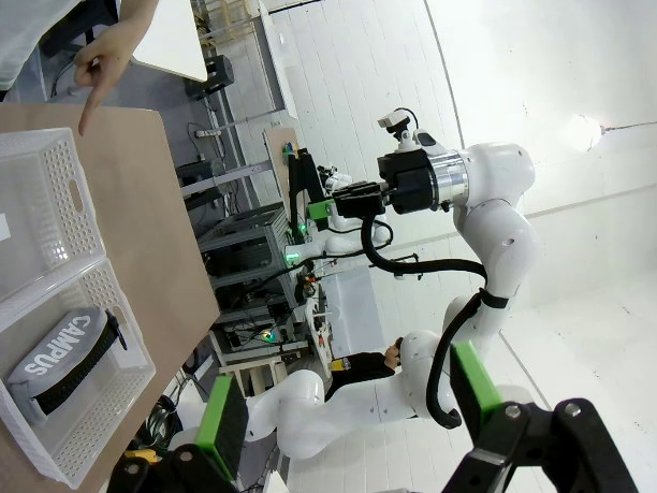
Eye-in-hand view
**Question:** Estimate depth: the point at x=278, y=31.
**Answer:** The depth is 339 cm.

**Question:** farther from camera: the point at x=142, y=207 or the point at x=420, y=46?
**Answer:** I think the point at x=420, y=46.

**Question:** What's the camera depth reading for the point at x=650, y=233?
**Answer:** The depth is 345 cm.

